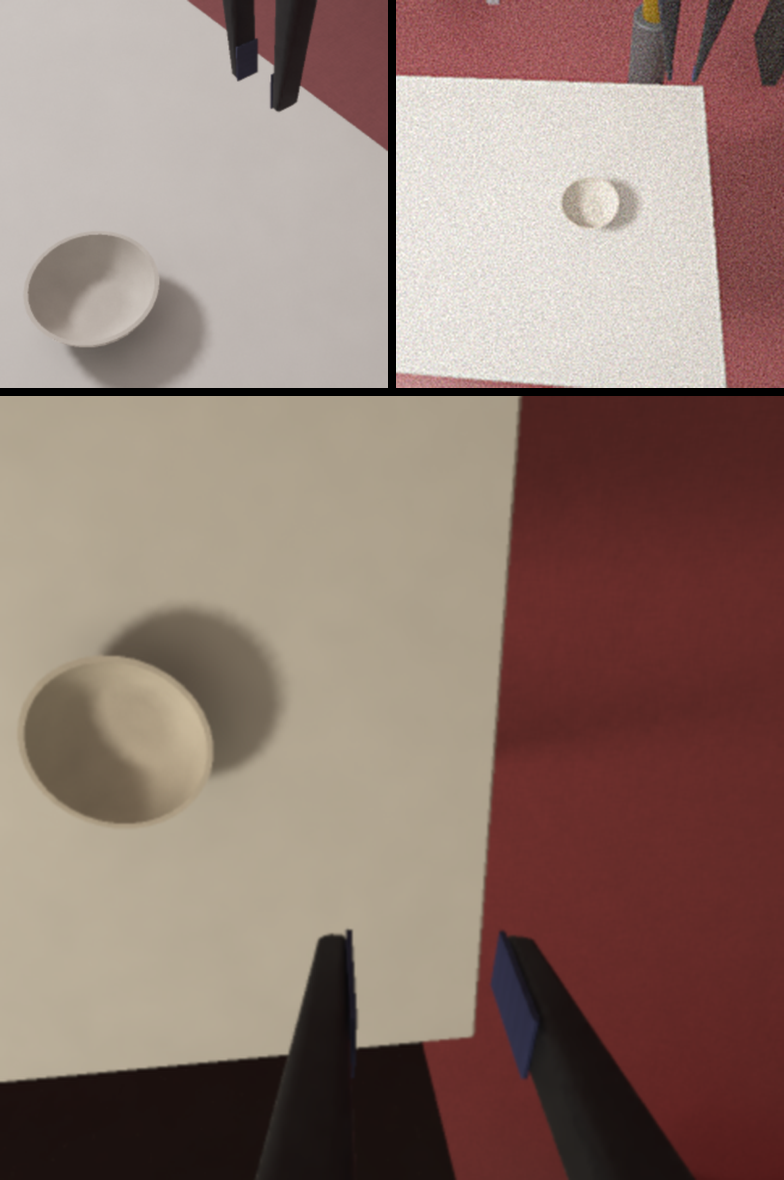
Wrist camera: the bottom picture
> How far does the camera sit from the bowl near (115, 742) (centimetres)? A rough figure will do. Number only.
32
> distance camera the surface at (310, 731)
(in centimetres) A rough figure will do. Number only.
34
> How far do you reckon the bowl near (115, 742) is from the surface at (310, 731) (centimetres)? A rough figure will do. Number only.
10
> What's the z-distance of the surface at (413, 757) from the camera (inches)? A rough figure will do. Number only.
14
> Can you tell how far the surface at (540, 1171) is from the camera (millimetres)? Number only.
2225
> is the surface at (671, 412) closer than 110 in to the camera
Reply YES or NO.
YES
